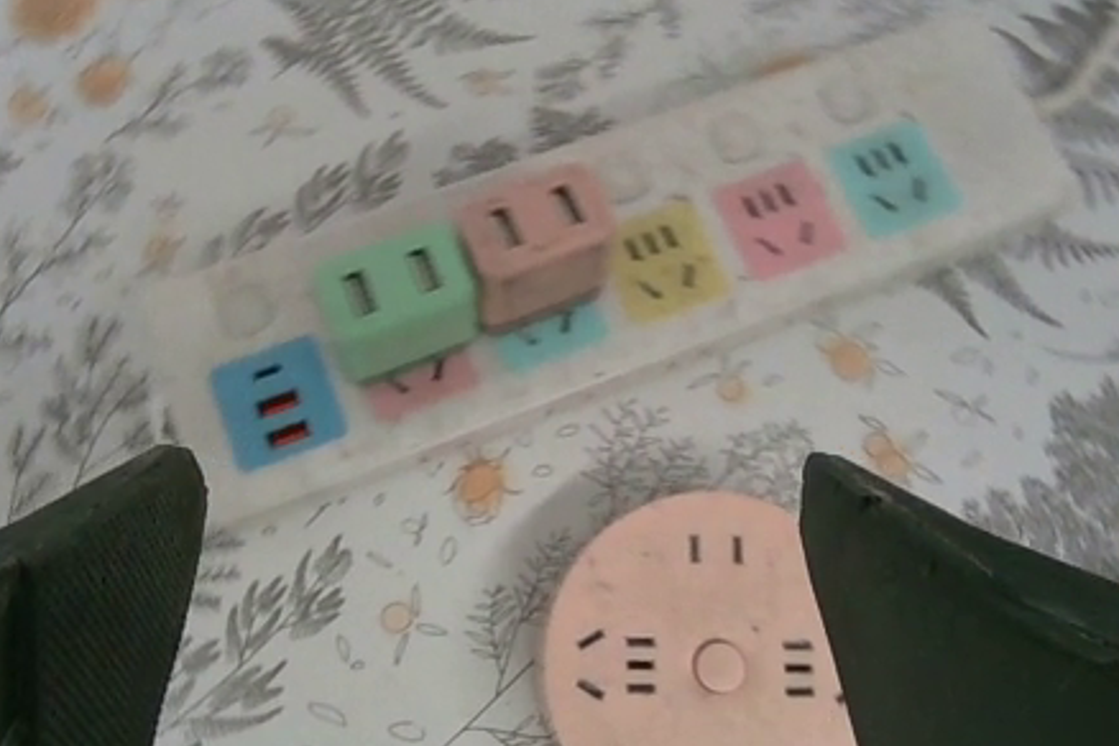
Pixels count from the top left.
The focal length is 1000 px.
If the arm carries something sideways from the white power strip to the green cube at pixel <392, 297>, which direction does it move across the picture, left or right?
left
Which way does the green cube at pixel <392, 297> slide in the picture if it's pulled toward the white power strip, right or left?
right
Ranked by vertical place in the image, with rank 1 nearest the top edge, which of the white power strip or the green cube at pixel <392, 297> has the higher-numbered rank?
the green cube
